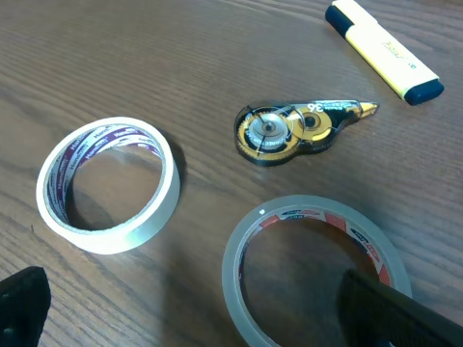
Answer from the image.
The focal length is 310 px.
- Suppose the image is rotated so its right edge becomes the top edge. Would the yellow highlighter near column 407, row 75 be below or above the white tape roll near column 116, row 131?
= above
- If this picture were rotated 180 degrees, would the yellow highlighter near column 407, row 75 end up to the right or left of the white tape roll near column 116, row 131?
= left
